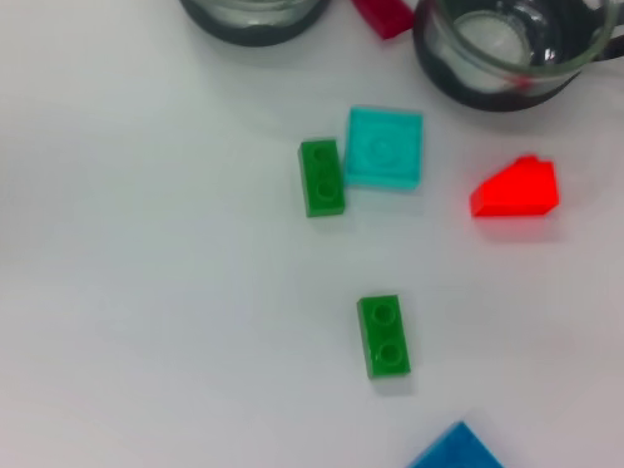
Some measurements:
Operator: If the green block at (321, 176) were pushed straight away from the red block at (525, 188), which way would it move from the camera's view, right or left?
Robot: left
Operator: If the image were rotated 180 degrees, which side of the green block at (321, 176) would the red block at (525, 188) be on, right or left?
Robot: left
